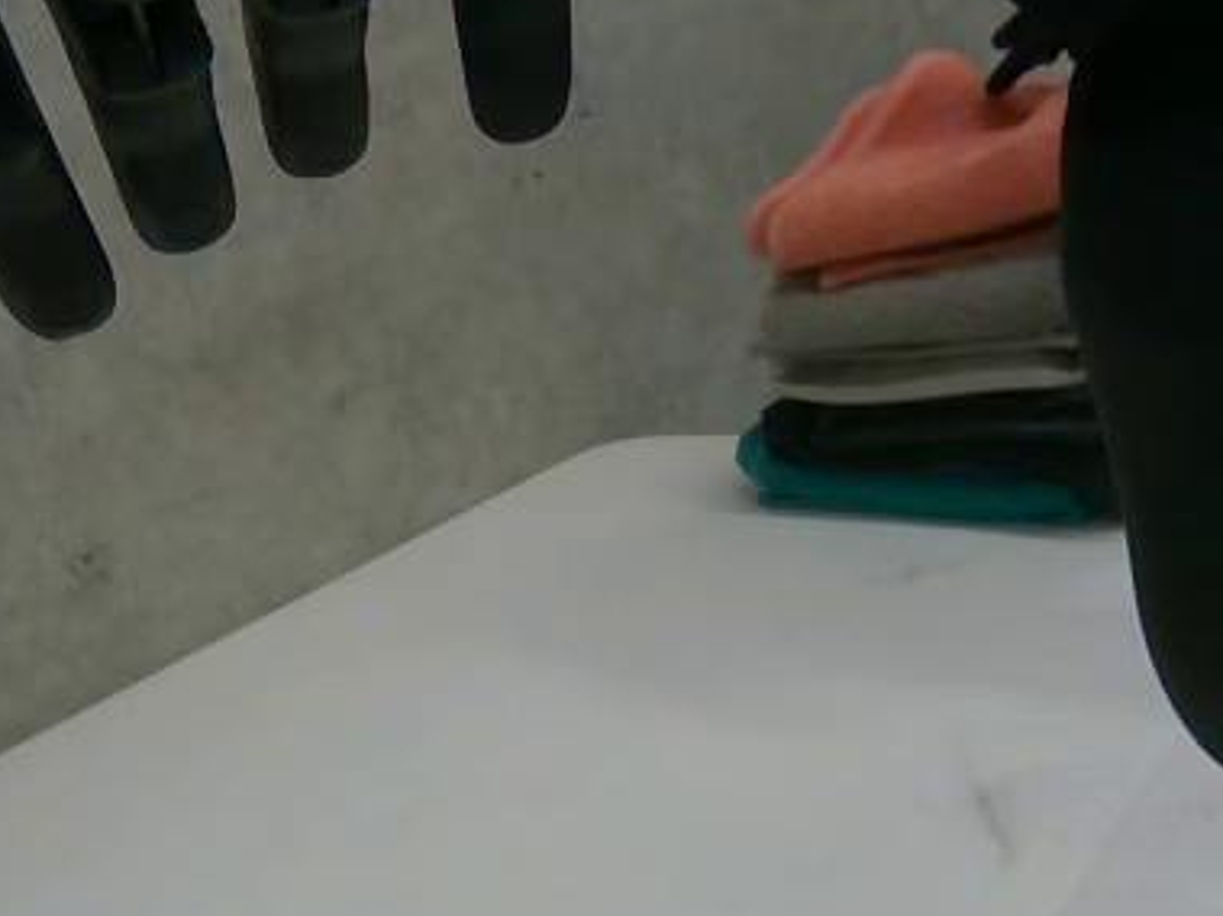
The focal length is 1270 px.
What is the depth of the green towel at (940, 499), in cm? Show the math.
Physical span ≈ 18.9 cm
Endpoints: (741, 464), (1078, 524)
Span in the image = sqrt((1078 - 741)^2 + (524 - 464)^2) = 342 px
Distance from the camera = focal length * physical span / span in the image = 1270 * 18.9 / 342 = 70.2 cm
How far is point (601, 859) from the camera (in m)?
0.43
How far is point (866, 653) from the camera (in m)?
0.53
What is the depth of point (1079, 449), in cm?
57.3
